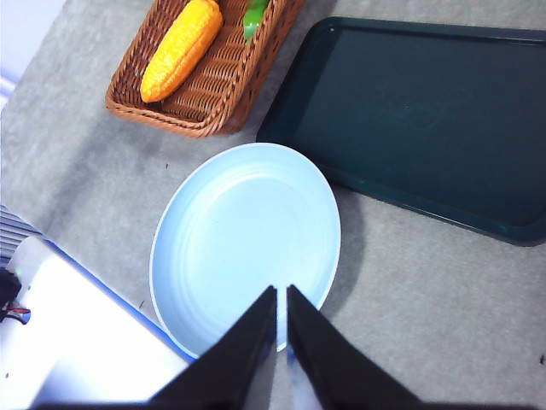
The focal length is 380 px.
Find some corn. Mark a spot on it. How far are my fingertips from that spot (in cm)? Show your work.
Where the fingertips would meet: at (282, 296), depth ≈ 12.3 cm
Corn: at (181, 48), depth ≈ 43.4 cm
Ahead = object depth - fingertip depth = 43.4 - 12.3 = 31.1 cm
Right of the fingertips ≈ -11.2 cm
Down from the fingertips ≈ -20.4 cm
Distance = √(ahead² + right² + down²) = √(31.1² + (-11.2)² + (-20.4)²) = 38.8 cm
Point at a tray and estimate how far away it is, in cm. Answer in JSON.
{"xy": [426, 120], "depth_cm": 31.2}
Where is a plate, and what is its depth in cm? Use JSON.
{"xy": [248, 240], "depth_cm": 36.5}
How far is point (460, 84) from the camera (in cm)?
30.6
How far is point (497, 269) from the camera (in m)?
0.260
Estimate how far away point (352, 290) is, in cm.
30.3
